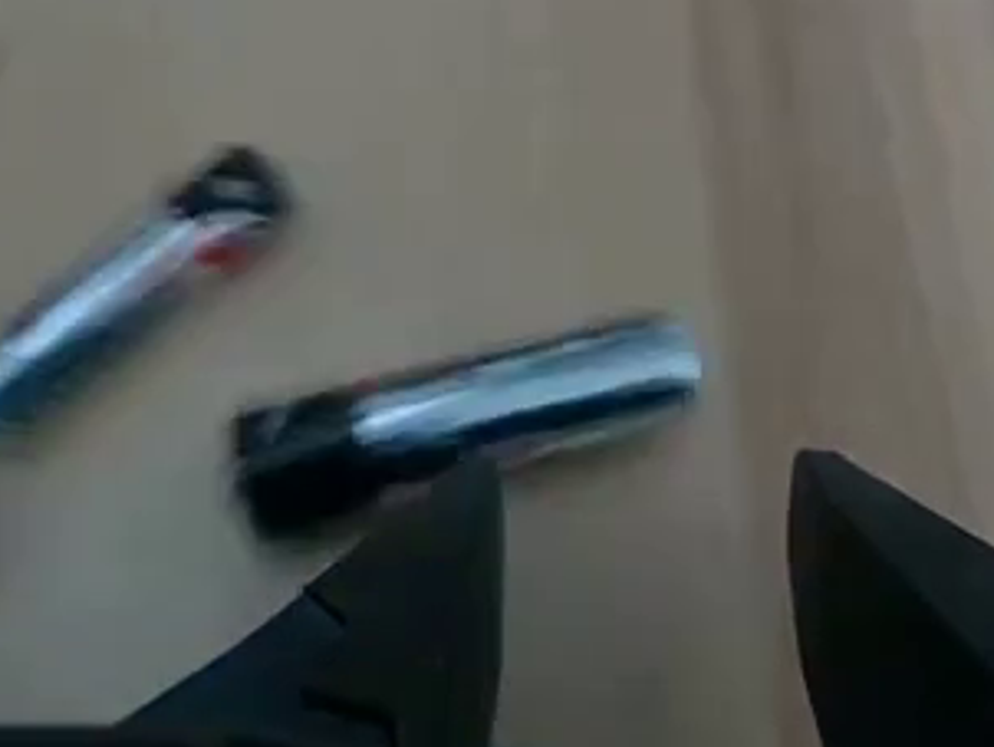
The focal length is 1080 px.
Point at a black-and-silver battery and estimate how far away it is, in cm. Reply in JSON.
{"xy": [528, 399], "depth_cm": 11.6}
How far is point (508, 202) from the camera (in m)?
0.13
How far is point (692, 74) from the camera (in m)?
0.15
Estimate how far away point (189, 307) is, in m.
0.12
